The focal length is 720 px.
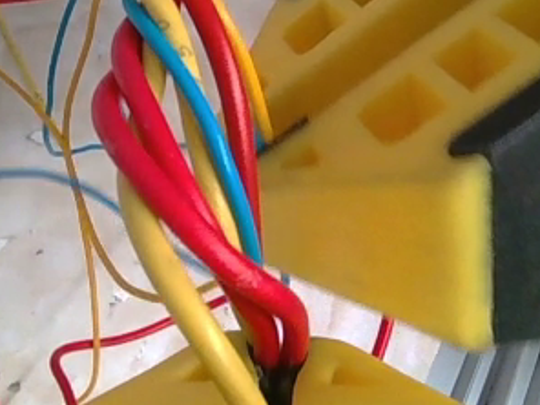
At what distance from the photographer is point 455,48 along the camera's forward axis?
9.6cm

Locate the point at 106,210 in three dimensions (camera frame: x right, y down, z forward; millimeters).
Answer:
(-72, 3, 317)

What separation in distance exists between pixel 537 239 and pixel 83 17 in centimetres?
29.7

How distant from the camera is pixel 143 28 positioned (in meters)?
0.08

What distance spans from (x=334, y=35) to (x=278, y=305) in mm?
51

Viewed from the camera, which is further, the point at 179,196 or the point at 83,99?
the point at 83,99

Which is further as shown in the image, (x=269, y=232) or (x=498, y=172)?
(x=269, y=232)

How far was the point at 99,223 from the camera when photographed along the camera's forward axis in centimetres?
31.4

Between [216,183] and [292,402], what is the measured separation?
2.4cm

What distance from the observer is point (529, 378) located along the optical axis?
1.289 ft

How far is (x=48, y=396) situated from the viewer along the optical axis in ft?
0.93

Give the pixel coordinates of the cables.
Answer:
[179,68]

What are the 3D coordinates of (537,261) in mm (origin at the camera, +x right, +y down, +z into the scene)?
(35, 8, 95)

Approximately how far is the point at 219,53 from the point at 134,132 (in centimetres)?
1.4

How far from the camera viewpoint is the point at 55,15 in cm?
33.7

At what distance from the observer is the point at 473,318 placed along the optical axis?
0.10 metres

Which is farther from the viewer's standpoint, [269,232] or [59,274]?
[59,274]

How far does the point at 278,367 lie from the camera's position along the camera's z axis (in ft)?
0.28
